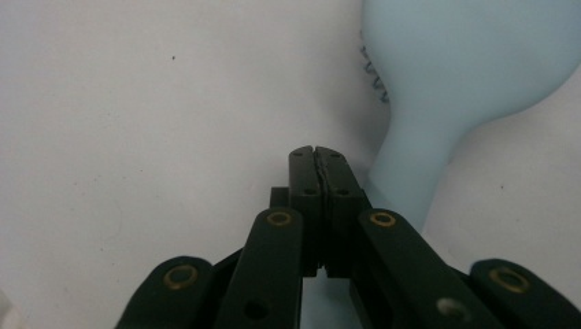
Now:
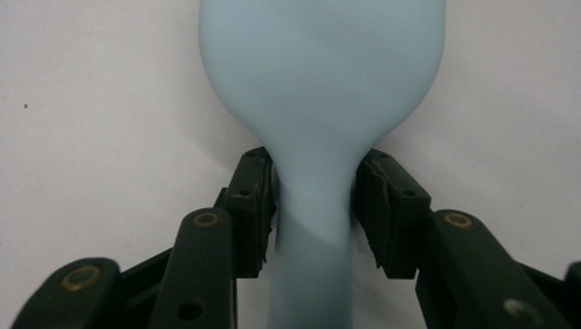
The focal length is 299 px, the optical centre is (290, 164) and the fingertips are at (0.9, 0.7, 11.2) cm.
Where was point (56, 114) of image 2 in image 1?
[198, 67]
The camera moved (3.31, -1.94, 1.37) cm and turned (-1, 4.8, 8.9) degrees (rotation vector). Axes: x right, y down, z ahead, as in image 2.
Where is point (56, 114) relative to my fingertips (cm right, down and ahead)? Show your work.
Match in image 1: (198, 67)
Lens distortion: small
Corrected for the turn = (198, 67) rotated by (1, -4.8, -8.9) degrees = (154, 76)
Parallax in x = 154 - 56 = 98 px
Pixels from centre = 154 - 290 = -136 px
Depth = (focal length · move right - pixels from centre · move ahead) / parallax = (299 · 3.31 - (-136) · 1.37) / 98 = (989.69 - (-186.32)) / 98 = 1176.01 / 98 = 12.0 cm
Right of the camera = (x - centre x) · depth / focal length = (56 - 290) · 12.0 / 299 = -9.4 cm
Down from the camera = (y - centre y) · depth / focal length = (114 - 164) · 12.0 / 299 = -2.0 cm
Offset = (right, down, depth) - fingertips = (-9.4, -2.0, 12.0) - (0.9, 0.7, 11.2) = (-10.3, -2.7, 0.8) cm
Is that point where the fingertips would close? no
